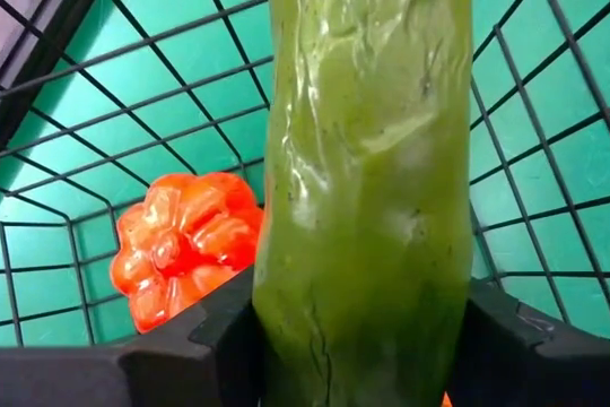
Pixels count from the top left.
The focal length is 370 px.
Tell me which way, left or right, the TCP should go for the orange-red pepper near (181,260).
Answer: left
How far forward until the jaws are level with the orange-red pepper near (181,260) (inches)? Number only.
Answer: 1.5
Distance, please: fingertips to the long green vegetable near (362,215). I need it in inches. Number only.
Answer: 1.9
